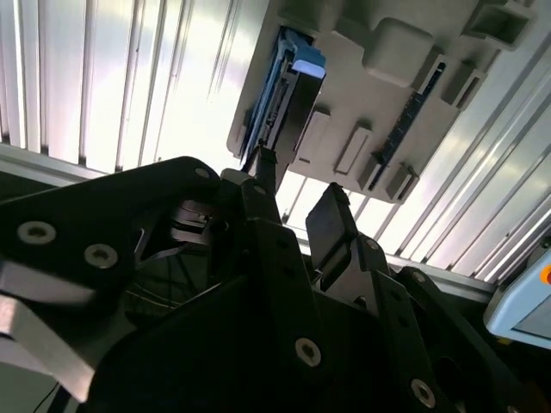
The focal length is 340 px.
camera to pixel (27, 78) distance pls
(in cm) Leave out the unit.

32.7

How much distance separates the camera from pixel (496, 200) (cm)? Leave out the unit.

40.2

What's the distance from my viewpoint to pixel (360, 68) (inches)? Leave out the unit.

12.3

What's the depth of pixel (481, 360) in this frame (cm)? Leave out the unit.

9.2

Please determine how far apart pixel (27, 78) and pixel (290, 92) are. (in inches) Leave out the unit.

11.6

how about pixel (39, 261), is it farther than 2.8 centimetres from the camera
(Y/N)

Y

